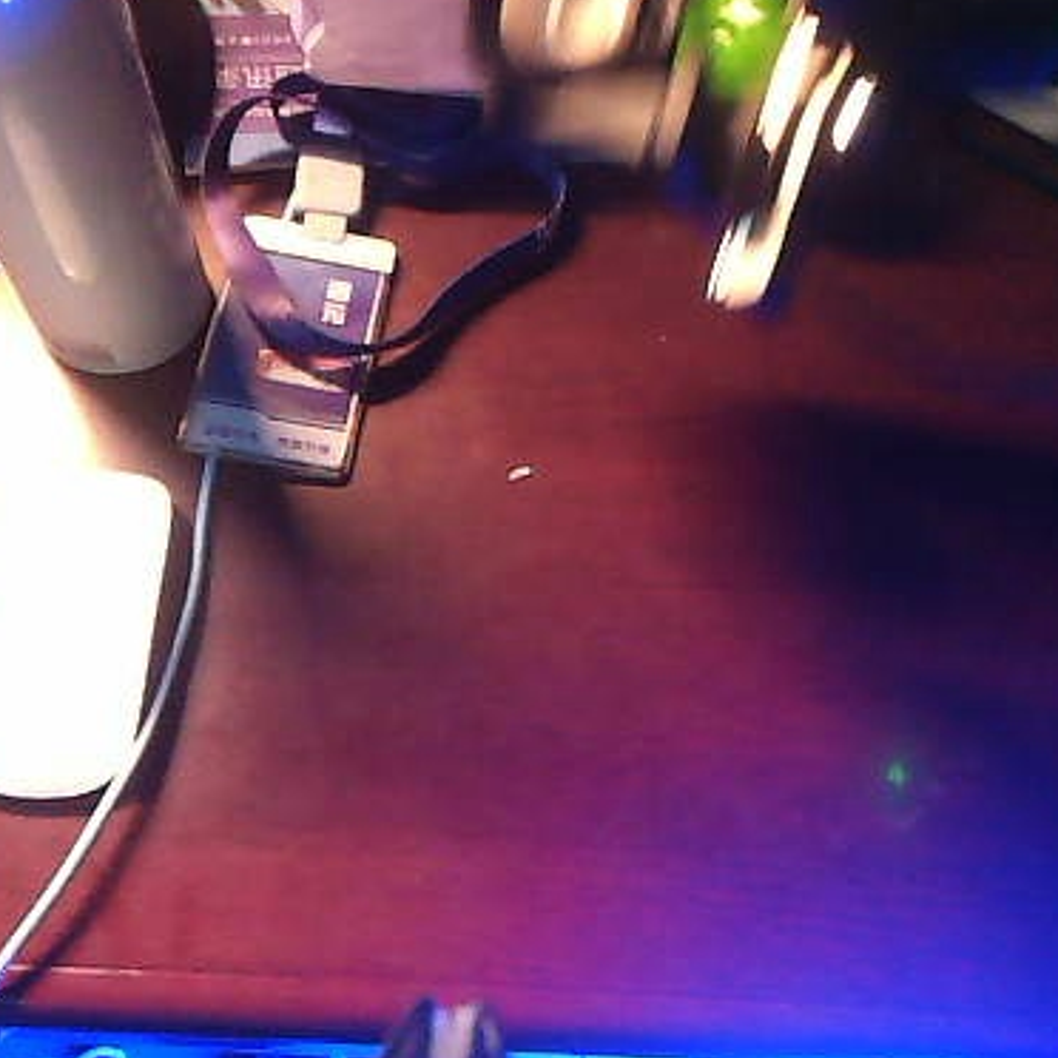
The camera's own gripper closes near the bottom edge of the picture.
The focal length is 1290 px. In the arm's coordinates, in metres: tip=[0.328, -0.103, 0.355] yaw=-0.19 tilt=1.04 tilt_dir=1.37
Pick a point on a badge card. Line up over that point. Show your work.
Badge card: pixel (288, 376)
Going straight down, the gripper lands: below the image
Gap right in the image ≈ -0.095 m
Gap up in the image ≈ 0.266 m
Image right, in the arm's axes = (cos(yaw), sin(yaw)) = (cos(-0.19), sin(-0.19)) = (0.982, -0.189)
Image up, in the arm's axes = (-sin(yaw), cos(yaw)) = (0.189, 0.982)
Move = gap right × image right + gap up × image up = -0.095 × (0.982, -0.189) + 0.266 × (0.189, 0.982) = (-0.043, 0.279) m
Target = tip + move = (0.328, -0.103) + (-0.043, 0.279) = (0.285, 0.176) m
Distance to move = √((-0.043)² + 0.279²) = 0.282 m
Already lined up (within 0.02 m)? 0.282 ≥ 0.02, so no
